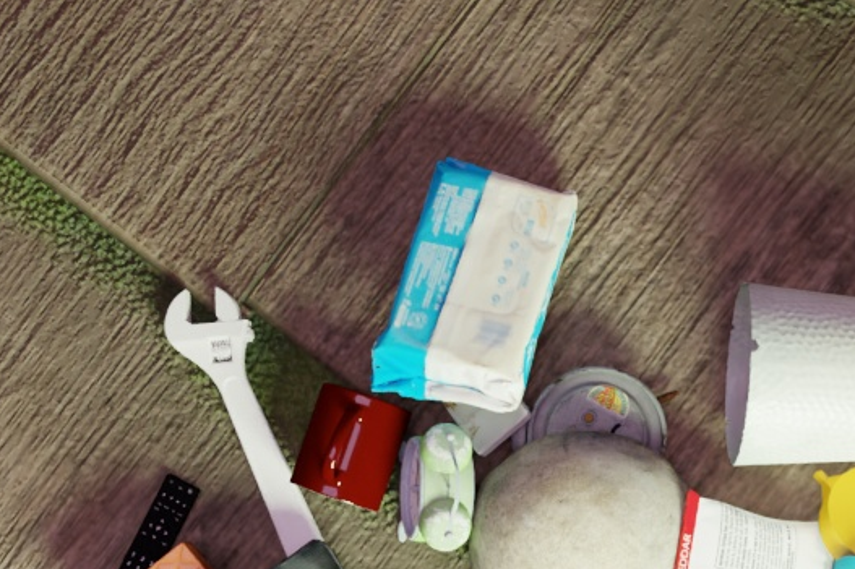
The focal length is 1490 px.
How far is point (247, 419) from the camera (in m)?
1.186
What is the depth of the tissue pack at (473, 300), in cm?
112.4
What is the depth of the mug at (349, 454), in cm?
113.7
